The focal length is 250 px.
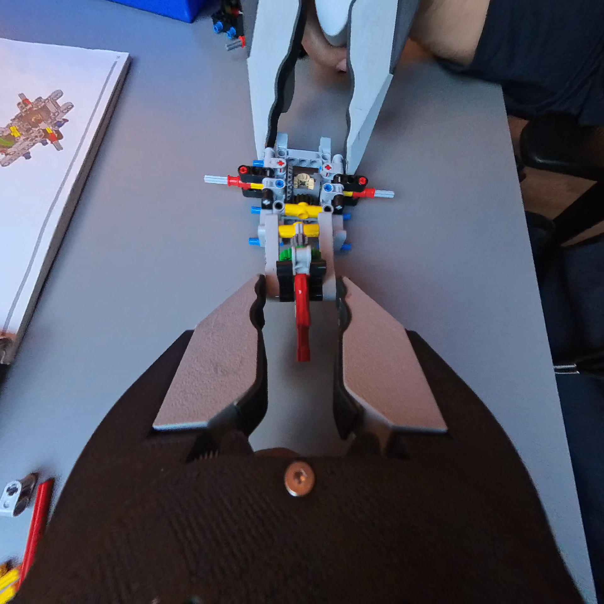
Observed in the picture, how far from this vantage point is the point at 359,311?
0.103m

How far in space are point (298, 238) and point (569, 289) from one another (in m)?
0.228

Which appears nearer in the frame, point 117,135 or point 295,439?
point 295,439

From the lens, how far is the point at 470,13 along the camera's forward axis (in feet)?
0.711

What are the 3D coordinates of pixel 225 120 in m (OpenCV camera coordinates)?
(-0.066, -0.154, 0.216)

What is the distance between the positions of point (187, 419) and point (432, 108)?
32.0cm

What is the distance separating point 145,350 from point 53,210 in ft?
0.384

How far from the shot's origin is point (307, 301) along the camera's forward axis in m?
0.127

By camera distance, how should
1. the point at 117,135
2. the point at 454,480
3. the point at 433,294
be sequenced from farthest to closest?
1. the point at 117,135
2. the point at 433,294
3. the point at 454,480

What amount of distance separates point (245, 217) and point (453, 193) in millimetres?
172

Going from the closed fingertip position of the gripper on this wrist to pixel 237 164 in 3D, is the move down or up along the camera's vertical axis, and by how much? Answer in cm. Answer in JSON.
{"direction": "up", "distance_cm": 9.5}

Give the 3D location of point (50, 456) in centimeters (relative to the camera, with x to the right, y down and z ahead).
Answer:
(-13.0, 8.0, 13.1)

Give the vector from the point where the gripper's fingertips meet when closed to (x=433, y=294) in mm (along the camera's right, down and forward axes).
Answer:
(93, 10, 27)

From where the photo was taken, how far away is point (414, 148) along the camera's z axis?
22.4 cm

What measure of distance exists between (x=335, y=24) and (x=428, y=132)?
0.391ft

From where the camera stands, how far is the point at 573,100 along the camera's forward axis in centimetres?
26.3

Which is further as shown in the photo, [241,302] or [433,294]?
[433,294]

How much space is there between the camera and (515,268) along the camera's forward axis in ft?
0.630

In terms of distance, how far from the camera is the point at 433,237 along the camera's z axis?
0.196 m

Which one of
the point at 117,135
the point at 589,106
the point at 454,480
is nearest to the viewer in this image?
the point at 454,480

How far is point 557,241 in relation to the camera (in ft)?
0.941

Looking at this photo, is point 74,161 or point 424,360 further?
point 74,161

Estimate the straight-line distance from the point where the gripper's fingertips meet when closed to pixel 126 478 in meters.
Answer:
0.118

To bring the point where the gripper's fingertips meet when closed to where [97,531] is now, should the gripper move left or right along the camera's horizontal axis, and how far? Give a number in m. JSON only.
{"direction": "left", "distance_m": 0.037}

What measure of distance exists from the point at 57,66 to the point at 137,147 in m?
0.111

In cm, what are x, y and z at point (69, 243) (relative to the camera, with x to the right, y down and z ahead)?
(-15.5, -3.9, 17.0)

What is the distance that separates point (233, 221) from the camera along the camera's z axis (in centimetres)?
18.5
